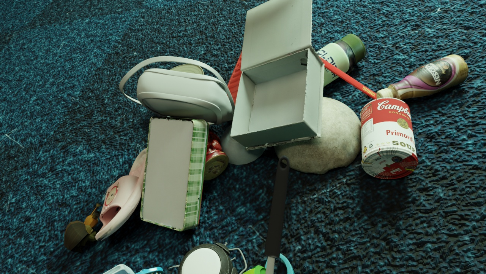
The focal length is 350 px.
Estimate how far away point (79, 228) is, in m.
0.665
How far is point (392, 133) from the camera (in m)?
0.566
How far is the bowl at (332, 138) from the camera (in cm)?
68.0
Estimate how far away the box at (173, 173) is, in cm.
65.7
